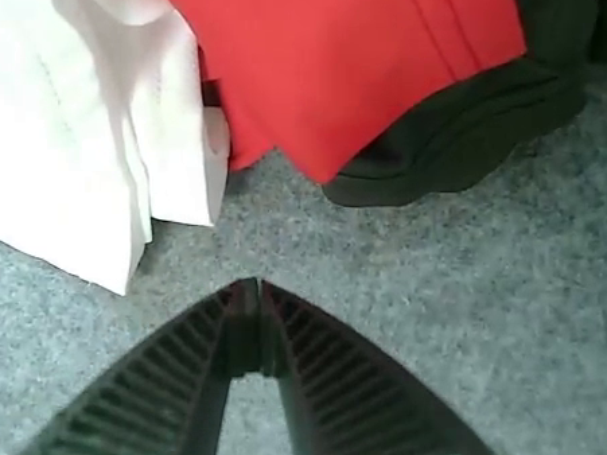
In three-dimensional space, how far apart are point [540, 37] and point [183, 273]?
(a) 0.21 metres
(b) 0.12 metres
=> (b)
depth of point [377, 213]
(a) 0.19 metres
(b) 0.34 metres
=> (a)
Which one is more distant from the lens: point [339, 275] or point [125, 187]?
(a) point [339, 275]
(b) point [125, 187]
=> (a)
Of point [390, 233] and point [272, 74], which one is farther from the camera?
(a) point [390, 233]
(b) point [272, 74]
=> (a)
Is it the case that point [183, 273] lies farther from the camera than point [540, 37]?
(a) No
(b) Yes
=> (b)
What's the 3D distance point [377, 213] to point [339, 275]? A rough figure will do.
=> 0.02 metres
